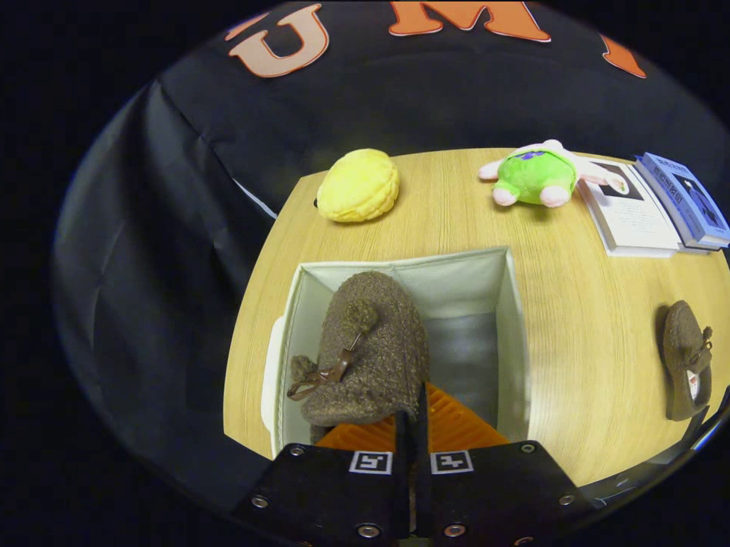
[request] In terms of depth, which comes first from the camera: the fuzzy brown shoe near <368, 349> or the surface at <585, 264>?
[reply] the fuzzy brown shoe near <368, 349>
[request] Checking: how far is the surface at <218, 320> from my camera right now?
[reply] approximately 80.2 centimetres
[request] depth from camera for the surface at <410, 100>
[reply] approximately 46.0 centimetres
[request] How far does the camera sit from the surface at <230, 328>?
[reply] approximately 84.5 centimetres
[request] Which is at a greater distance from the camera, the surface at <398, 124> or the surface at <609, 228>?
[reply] the surface at <398, 124>
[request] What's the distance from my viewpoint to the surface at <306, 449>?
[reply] approximately 6.5 centimetres
